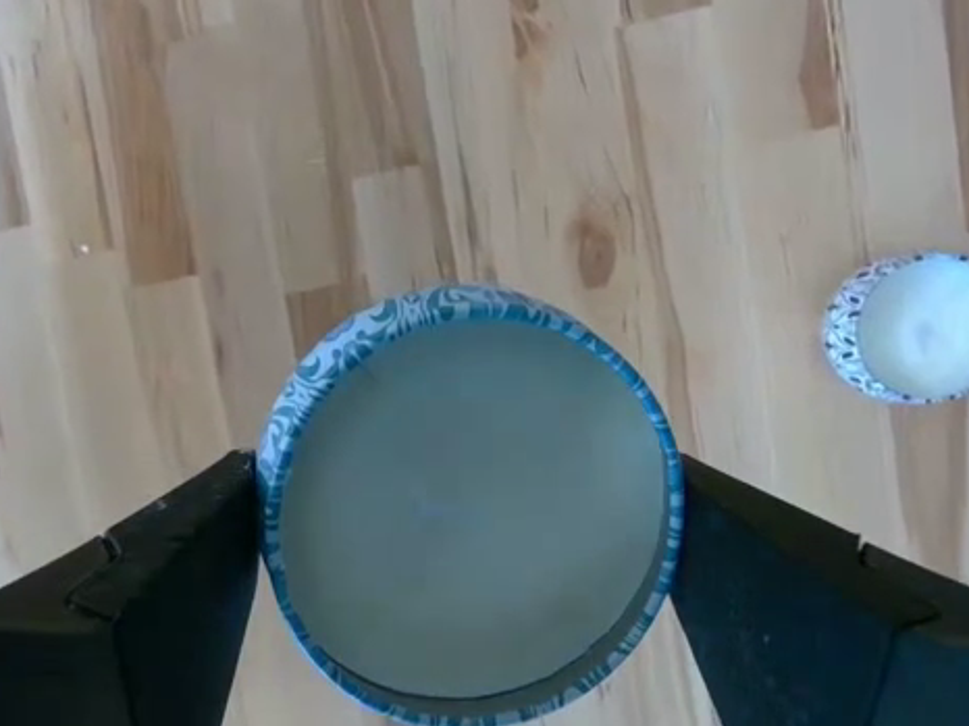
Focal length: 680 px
Question: I want to touch the patterned tealight cup near (473, 487). How should I move, in my own frame?
Answer: right 0.1 cm, up 0.7 cm, back 1.0 cm

Question: Would the hand remain short of the small round tealight cup near (922, 310) following a 40 cm forward move along its axis?
Answer: no

Question: The small round tealight cup near (922, 310) — left of the gripper or not?
Answer: no

